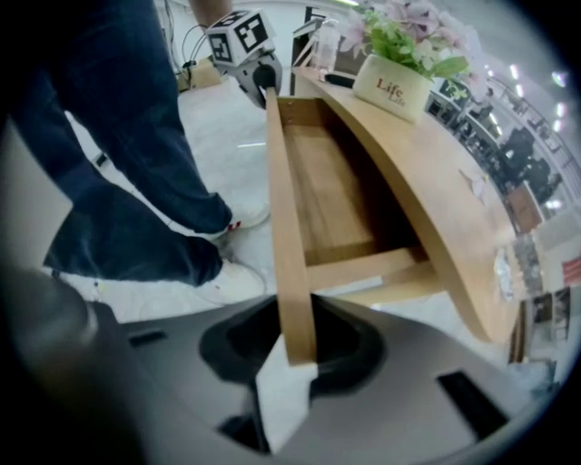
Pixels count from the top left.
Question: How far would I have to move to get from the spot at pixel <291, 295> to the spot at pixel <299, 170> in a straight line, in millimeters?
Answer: around 148 mm

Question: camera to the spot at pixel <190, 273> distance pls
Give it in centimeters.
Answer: around 29.7 cm

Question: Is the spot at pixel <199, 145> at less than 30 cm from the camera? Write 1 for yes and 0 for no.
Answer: 0

